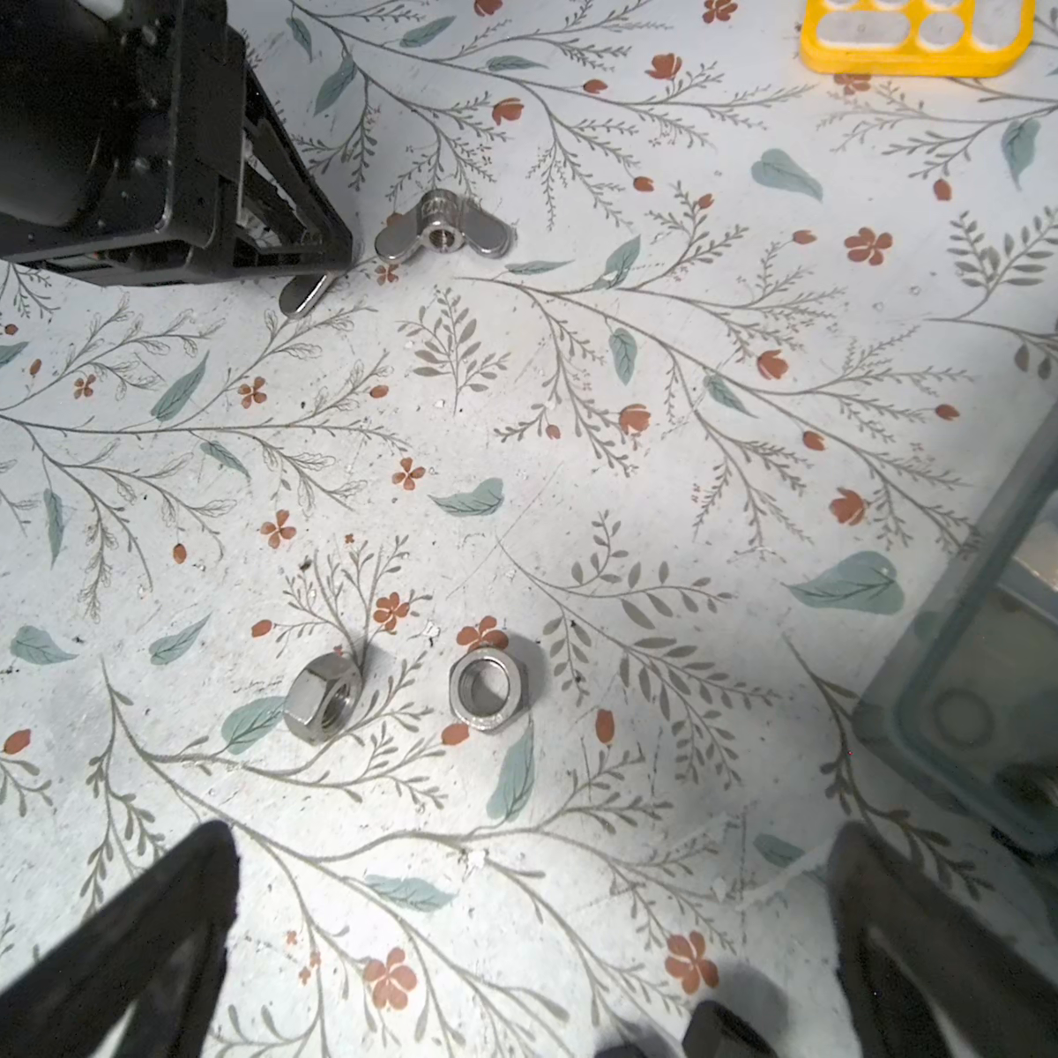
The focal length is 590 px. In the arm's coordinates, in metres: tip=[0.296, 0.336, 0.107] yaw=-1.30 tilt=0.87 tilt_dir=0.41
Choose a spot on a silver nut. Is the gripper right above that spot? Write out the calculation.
Silver nut: pixel (326, 689)
Where the gripper would land: (580, 816)
Gap right in the image ≈ -0.075 m
Gap up in the image ≈ 0.035 m
Image right, in the arm's axes = (cos(yaw), sin(yaw)) = (cos(-1.30), sin(-1.30)) = (0.267, -0.964)
Image up, in the arm's axes = (-sin(yaw), cos(yaw)) = (0.964, 0.267)
Move = gap right × image right + gap up × image up = -0.075 × (0.267, -0.964) + 0.035 × (0.964, 0.267) = (0.014, 0.082) m
Goal = tip + move = (0.296, 0.336) + (0.014, 0.082) = (0.310, 0.418) m
Length of the move = √(0.014² + 0.082²) = 0.083 m
Lined up (within 0.02 m)? 0.083 ≥ 0.02, so no
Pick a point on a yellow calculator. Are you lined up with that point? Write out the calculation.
Yellow calculator: pixel (926, 38)
Where the gripper would land: (580, 816)
Gap right in the image ≈ 0.153 m
Gap up in the image ≈ 0.268 m
Image right, in the arm's axes = (cos(yaw), sin(yaw)) = (cos(-1.30), sin(-1.30)) = (0.267, -0.964)
Image up, in the arm's axes = (-sin(yaw), cos(yaw)) = (0.964, 0.267)
Move = gap right × image right + gap up × image up = 0.153 × (0.267, -0.964) + 0.268 × (0.964, 0.267) = (0.299, -0.076) m
Goal = tip + move = (0.296, 0.336) + (0.299, -0.076) = (0.595, 0.260) m
Length of the move = √(0.299² + (-0.076)²) = 0.309 m
Lined up (within 0.02 m)? 0.309 ≥ 0.02, so no
